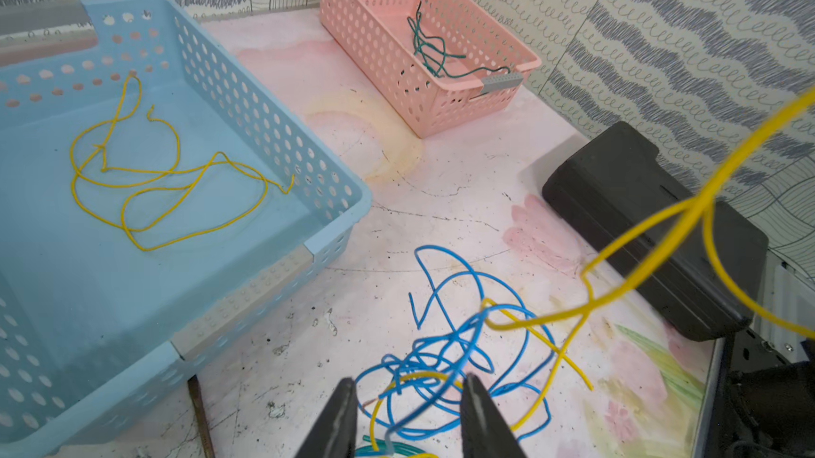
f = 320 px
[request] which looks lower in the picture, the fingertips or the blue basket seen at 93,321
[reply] the fingertips
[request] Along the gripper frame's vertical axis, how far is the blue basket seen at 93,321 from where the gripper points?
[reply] 0.069 m down
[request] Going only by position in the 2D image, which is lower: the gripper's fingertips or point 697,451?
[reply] point 697,451
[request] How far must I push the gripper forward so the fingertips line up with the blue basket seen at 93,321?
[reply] 0.098 m
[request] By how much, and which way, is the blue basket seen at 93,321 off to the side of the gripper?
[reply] 0.213 m to the left
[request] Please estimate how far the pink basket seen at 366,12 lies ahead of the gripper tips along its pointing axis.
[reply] 0.402 m
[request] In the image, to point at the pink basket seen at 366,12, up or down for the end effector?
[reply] up
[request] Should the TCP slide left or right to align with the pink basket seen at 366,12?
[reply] left
